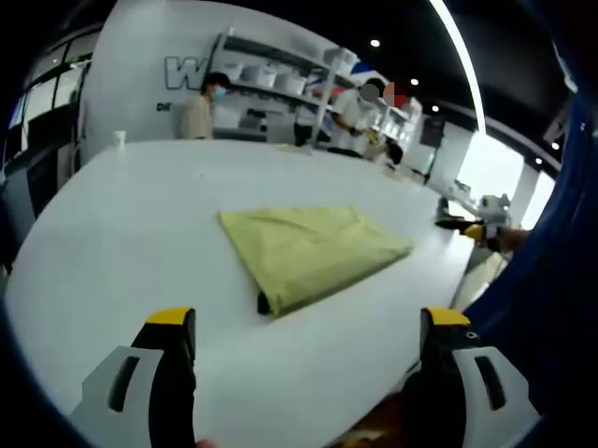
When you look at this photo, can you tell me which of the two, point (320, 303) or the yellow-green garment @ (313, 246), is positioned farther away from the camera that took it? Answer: the yellow-green garment @ (313, 246)
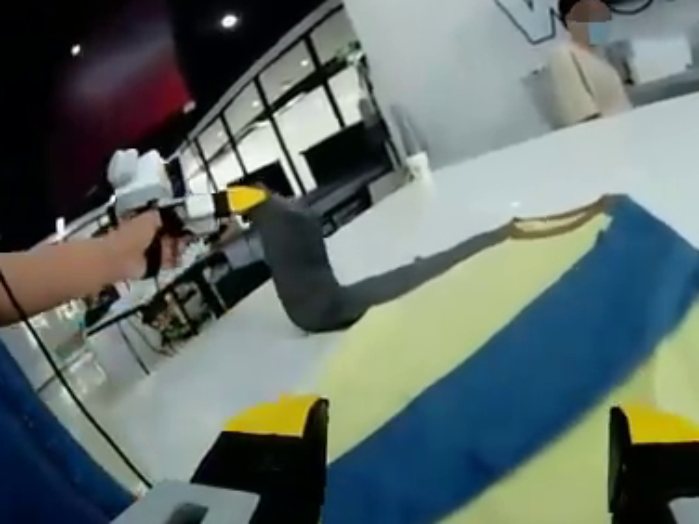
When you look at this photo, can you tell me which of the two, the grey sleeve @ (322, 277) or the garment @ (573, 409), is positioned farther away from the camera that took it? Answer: the grey sleeve
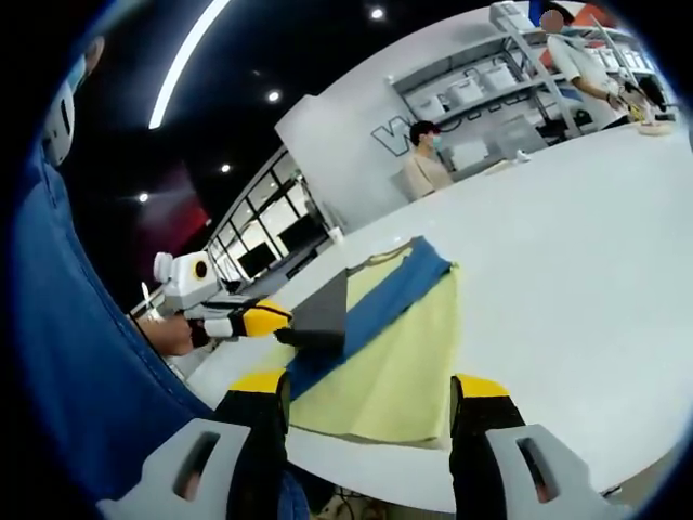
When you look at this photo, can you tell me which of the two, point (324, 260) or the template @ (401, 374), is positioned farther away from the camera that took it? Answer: point (324, 260)
